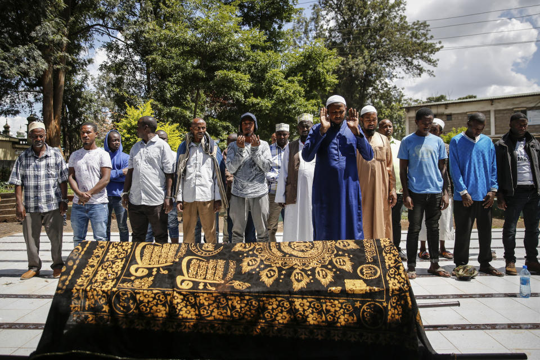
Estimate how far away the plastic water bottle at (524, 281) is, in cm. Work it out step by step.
Edge pixels: (525, 265), (525, 297)
True size ≈ 34.0 cm
Size in pixels = 297 − 265 = 32 px
Focal length ≈ 330 px
Depth = focal length × true size / size in pixels = 330 × 34.0 / 32 = 350.6 cm
